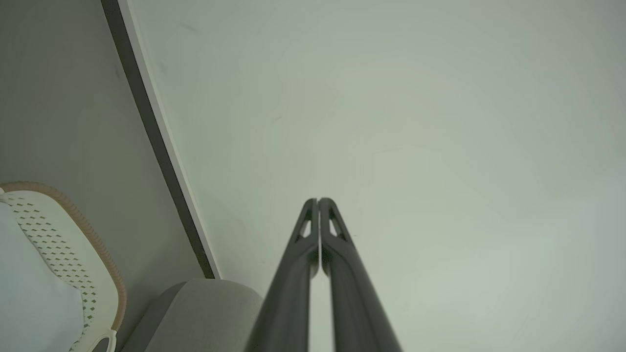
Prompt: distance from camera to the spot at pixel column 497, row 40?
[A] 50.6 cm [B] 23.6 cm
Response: [A] 50.6 cm

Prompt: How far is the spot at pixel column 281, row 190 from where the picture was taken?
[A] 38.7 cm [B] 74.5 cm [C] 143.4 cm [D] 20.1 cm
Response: [B] 74.5 cm

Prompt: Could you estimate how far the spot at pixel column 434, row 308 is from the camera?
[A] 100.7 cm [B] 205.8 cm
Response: [A] 100.7 cm

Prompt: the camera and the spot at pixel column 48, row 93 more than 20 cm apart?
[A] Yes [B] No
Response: [A] Yes

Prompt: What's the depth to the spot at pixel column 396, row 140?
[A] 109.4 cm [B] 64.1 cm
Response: [B] 64.1 cm

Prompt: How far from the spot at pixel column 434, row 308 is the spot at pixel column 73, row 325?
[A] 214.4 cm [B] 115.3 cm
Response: [B] 115.3 cm

